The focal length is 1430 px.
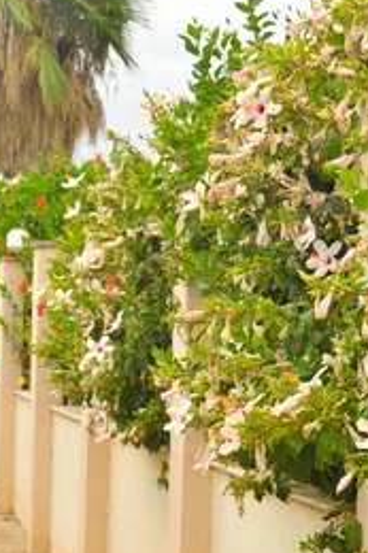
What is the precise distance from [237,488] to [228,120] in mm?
1529

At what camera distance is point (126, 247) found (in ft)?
23.1

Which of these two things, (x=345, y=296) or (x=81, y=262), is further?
(x=81, y=262)

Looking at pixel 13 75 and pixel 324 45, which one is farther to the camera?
pixel 13 75

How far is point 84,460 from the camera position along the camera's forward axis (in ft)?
27.9

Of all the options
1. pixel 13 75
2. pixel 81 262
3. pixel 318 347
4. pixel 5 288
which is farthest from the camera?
pixel 13 75

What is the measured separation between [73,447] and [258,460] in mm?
5492

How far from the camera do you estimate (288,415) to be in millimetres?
3798

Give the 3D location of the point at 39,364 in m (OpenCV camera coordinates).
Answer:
(-1.09, 0.67, 10.86)

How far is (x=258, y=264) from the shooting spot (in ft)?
16.0

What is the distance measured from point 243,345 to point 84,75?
19655 mm

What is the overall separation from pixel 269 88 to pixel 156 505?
305cm

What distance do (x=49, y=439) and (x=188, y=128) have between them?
5.00 metres

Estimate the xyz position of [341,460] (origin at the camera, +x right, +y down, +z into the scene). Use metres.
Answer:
(0.45, 0.53, 4.07)

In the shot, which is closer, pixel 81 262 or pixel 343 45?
pixel 343 45

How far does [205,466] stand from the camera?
483cm

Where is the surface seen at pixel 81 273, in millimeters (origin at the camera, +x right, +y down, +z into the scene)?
(-531, -15, 7500)

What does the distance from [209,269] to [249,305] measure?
0.87m

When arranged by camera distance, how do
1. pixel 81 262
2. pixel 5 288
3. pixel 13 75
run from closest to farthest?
1. pixel 81 262
2. pixel 5 288
3. pixel 13 75

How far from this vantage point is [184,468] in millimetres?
6146

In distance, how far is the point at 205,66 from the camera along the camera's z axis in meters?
6.15

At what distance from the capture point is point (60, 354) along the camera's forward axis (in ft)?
28.2

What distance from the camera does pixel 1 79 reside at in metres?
23.7
